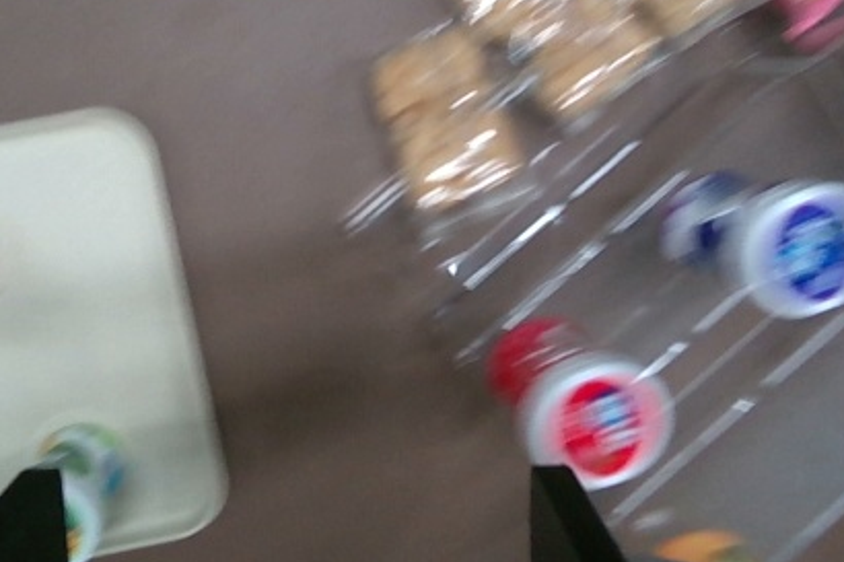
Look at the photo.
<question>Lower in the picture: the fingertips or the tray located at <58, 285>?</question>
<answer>the fingertips</answer>
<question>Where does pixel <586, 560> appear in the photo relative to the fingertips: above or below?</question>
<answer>below</answer>
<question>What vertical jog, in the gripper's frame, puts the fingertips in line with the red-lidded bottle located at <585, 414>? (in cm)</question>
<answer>5.7 cm down</answer>
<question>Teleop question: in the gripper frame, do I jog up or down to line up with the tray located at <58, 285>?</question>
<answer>down</answer>
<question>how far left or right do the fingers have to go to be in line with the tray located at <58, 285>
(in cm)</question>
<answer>16.7 cm left</answer>
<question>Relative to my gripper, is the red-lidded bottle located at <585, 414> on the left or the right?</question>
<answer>right</answer>
